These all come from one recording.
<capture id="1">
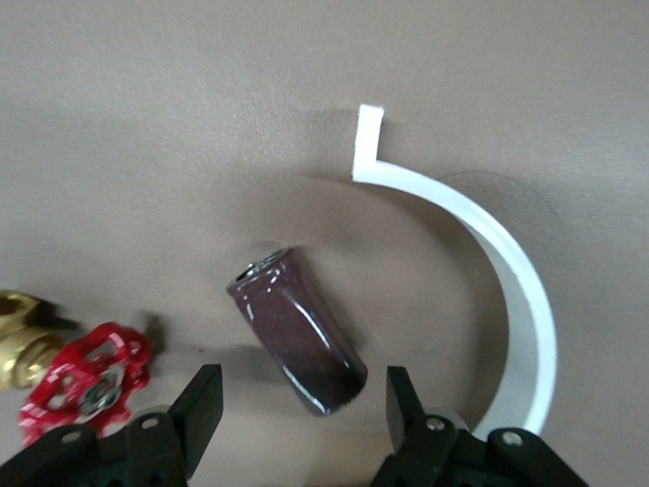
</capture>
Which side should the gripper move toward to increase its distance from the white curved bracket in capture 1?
left

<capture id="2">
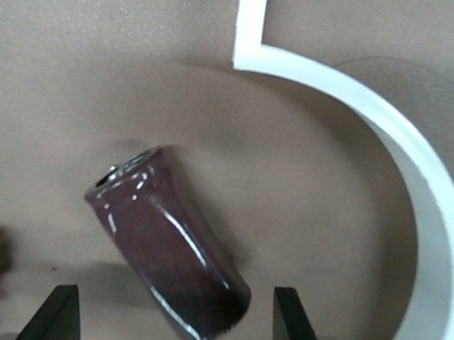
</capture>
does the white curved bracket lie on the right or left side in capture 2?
right

